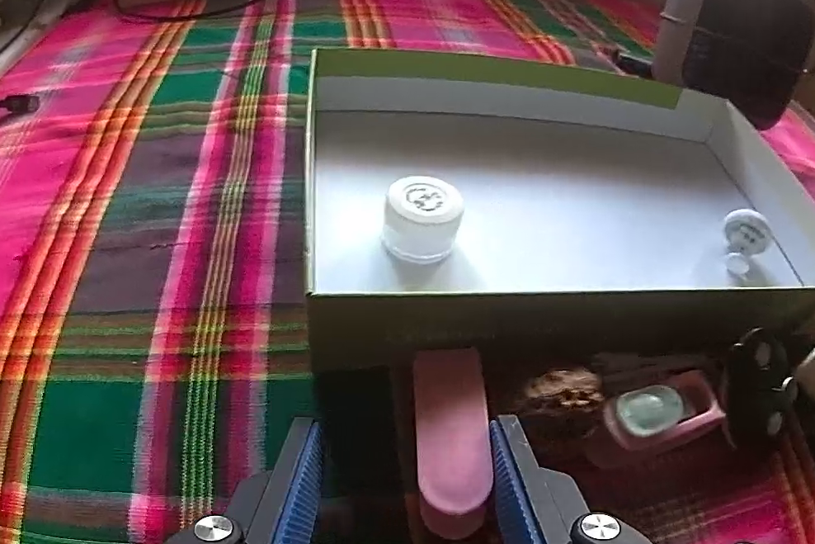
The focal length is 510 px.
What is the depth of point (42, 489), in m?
0.11
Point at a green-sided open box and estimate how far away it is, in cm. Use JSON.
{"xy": [570, 309], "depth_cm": 13.5}
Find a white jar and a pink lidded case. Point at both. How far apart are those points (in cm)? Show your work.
White jar: pixel (423, 219), depth ≈ 16.5 cm
Pink lidded case: pixel (657, 413), depth ≈ 12.6 cm
Offset in the image plane ≈ 8.6 cm
Depth offset = 16.5 − 12.6 = 3.9 cm
Total distance = √(offset in the image plane² + depth offset²) = √(8.6² + 3.9²) = 9.4 cm
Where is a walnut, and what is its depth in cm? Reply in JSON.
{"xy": [558, 396], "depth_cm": 12.2}
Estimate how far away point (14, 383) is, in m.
0.13
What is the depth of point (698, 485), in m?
0.14
